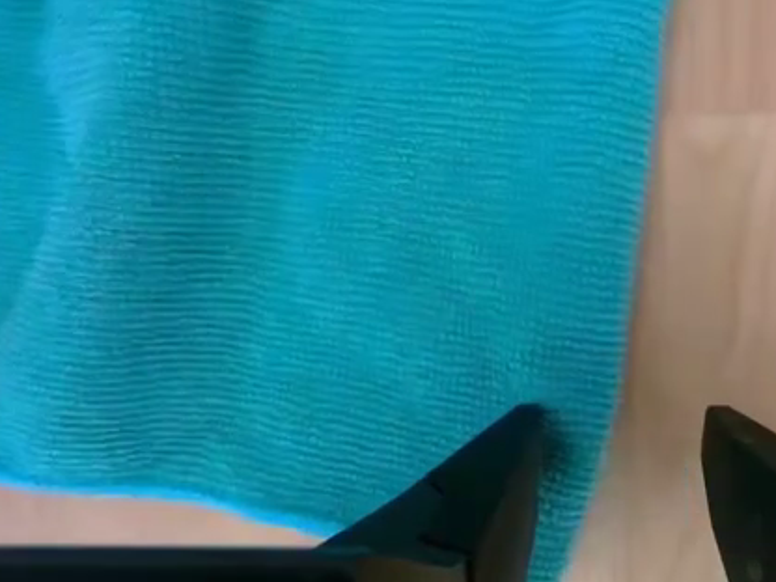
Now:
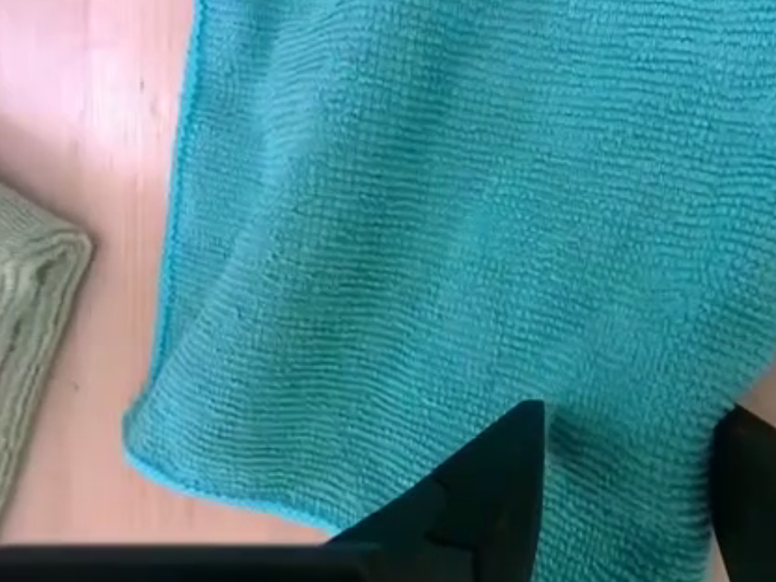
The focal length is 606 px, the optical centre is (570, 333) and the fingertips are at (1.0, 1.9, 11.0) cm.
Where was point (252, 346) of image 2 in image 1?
[81, 325]
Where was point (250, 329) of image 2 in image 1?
[75, 307]
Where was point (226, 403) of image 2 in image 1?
[63, 389]
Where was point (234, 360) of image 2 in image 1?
[63, 343]
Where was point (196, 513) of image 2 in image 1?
[47, 508]
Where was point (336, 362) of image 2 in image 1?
[181, 333]
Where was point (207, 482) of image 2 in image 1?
[59, 474]
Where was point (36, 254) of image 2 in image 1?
out of view
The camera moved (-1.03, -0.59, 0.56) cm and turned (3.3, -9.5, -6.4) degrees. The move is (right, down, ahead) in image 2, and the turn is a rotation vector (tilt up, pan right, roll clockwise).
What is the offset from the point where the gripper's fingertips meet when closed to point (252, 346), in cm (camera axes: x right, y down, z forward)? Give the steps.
Match in image 1: (81, 325)
Lens distortion: small, but the point shifts too little to triangulate reliably
Depth by eye: about 12.8 cm
Right of the camera = (x - centre x) * depth / focal length = (252 - 570) * 12.8 / 606 = -6.7 cm
Down from the camera = (y - centre y) * depth / focal length = (346 - 333) * 12.8 / 606 = 0.3 cm
From the fingertips = (right, down, depth) - fingertips = (-6.7, 0.3, 12.8) - (1.0, 1.9, 11.0) = (-7.7, -1.6, 1.8) cm
Between the fingers? no
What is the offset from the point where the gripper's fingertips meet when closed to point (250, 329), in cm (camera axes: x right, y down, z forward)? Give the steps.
Match in image 1: (75, 307)
Lens distortion: too large to triangulate
Depth by eye: about 12.8 cm
Right of the camera = (x - centre x) * depth / focal length = (250 - 570) * 12.8 / 606 = -6.8 cm
Down from the camera = (y - centre y) * depth / focal length = (329 - 333) * 12.8 / 606 = -0.1 cm
From the fingertips = (right, down, depth) - fingertips = (-6.8, -0.1, 12.8) - (1.0, 1.9, 11.0) = (-7.8, -2.0, 1.8) cm
Between the fingers? no
